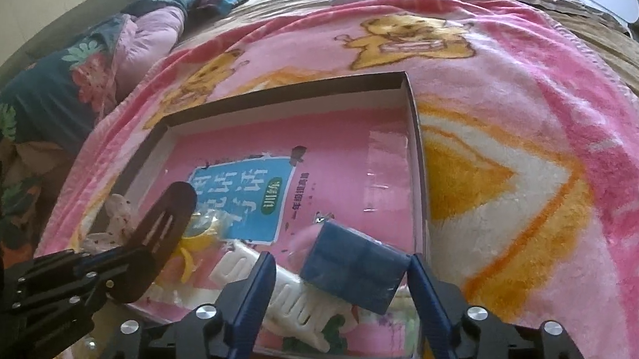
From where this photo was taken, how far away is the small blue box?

approx. 11.5 cm

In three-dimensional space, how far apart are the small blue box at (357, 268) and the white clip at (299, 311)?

approx. 3.3 cm

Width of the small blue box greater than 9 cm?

no

